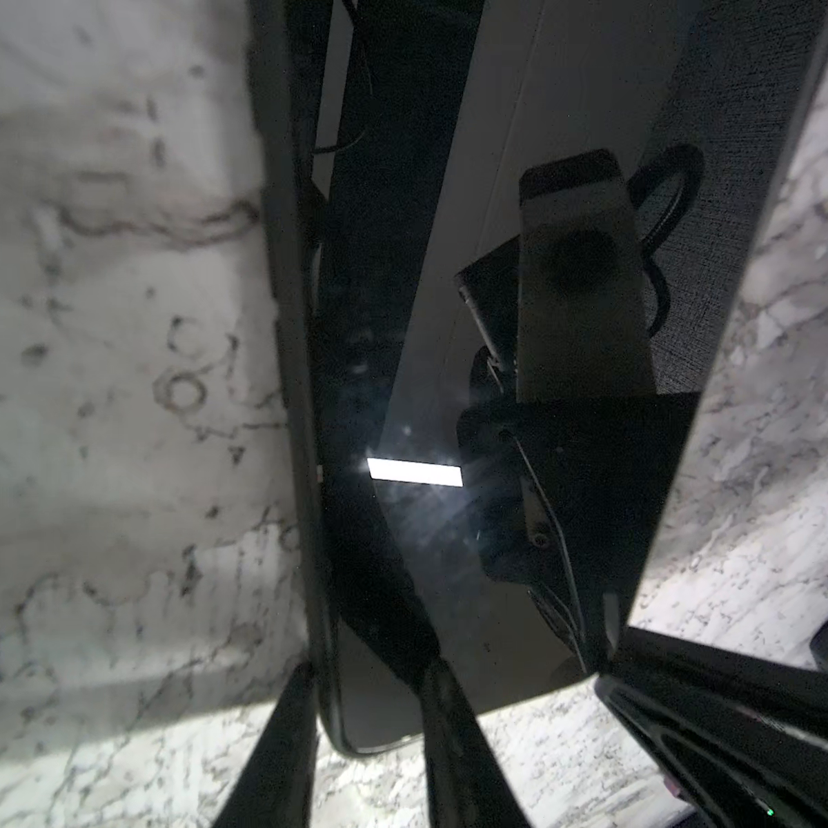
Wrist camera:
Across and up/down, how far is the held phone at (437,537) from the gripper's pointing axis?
right 15 millimetres; up 31 millimetres
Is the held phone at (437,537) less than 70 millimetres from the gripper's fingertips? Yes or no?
yes
